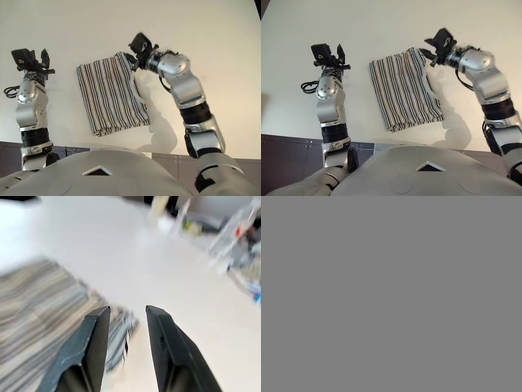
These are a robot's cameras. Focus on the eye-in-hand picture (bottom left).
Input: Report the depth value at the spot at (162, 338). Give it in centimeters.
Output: 6 cm.
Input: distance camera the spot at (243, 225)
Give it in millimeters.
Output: 453 mm.
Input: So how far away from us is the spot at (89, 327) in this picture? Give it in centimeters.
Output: 7 cm.
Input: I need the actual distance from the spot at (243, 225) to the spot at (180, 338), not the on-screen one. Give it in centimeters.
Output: 64 cm.
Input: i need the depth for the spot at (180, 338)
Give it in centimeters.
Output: 6 cm.
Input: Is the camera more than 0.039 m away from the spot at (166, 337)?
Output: Yep.
